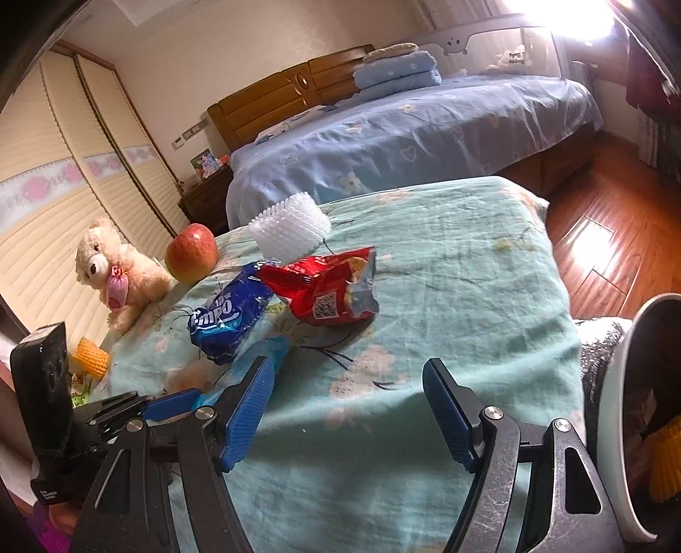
Measure how far pixel column 382, row 90 and pixel column 143, row 265 are from each other. Report lengths in centimeters. -> around 160.5 cm
What is the depth value of pixel column 197, row 175 in centimeters? -> around 193.8 cm
How far is pixel column 137, row 363 from me, looking through this camera in centimeters? -> around 28.5 cm
